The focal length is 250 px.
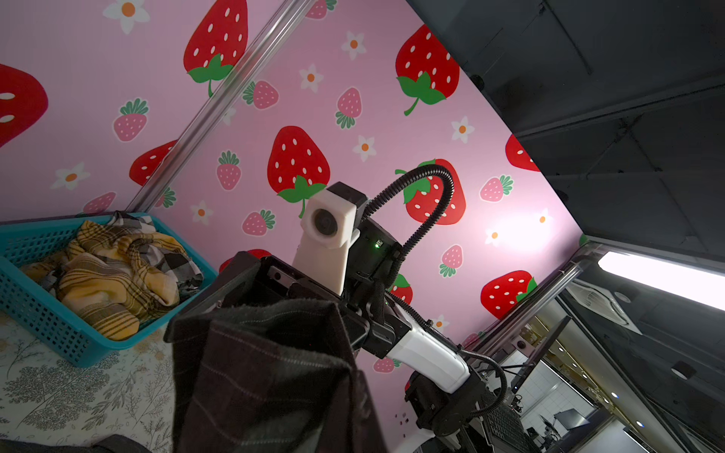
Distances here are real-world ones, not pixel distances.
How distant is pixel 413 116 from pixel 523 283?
0.583 metres

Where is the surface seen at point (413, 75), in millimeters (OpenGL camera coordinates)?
(158, 391, -652)

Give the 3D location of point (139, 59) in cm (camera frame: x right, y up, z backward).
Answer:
(-34.8, 27.6, -41.6)

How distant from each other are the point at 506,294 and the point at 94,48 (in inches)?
40.74

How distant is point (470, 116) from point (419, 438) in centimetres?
70.3

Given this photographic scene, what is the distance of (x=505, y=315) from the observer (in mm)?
805

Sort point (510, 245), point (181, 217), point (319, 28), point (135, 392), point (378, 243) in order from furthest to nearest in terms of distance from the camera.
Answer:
1. point (510, 245)
2. point (181, 217)
3. point (319, 28)
4. point (135, 392)
5. point (378, 243)

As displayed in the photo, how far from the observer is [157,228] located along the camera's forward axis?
0.687 m

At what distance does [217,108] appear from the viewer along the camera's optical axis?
25.15 inches

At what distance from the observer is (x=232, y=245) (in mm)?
722

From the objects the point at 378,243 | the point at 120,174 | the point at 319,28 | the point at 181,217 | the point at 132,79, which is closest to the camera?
the point at 378,243

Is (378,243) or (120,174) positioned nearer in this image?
(378,243)

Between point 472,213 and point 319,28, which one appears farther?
point 472,213

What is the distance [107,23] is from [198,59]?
0.581 ft

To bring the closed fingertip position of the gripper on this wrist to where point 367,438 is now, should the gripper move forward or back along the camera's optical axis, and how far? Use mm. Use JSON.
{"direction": "back", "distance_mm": 31}

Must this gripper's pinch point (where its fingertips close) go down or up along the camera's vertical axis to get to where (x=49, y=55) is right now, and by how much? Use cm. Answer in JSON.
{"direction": "up", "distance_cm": 26.8}

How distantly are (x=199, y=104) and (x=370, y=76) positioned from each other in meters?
0.425

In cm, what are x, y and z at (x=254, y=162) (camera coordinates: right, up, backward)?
(-26.3, 19.1, -68.3)

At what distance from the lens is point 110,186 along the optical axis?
0.559 meters

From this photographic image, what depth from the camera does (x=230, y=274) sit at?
18.6 centimetres

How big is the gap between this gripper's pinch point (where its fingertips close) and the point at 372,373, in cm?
78.3

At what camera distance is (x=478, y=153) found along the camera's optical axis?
693 mm

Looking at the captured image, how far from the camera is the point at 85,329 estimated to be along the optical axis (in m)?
0.380

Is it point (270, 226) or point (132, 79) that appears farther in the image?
point (270, 226)

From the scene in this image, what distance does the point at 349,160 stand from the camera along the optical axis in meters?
0.689

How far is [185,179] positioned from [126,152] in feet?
0.508

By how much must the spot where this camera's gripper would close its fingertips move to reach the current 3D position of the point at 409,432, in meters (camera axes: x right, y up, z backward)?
(0.108, -0.287, -0.378)
